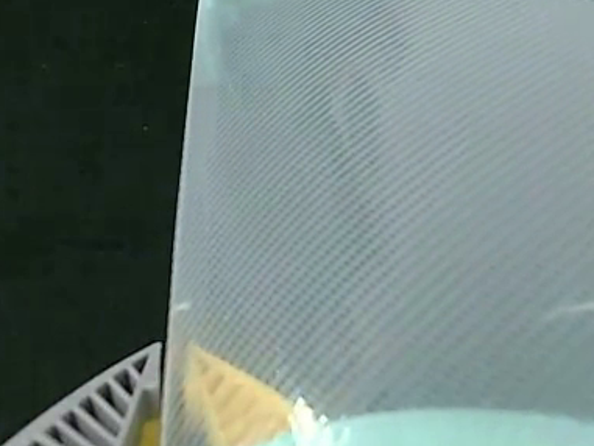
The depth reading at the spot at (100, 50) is 8.2 inches.
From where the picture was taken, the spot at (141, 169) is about 7.7 inches away.
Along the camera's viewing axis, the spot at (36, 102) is 8.0 inches out.
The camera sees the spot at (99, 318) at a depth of 7.2 inches.
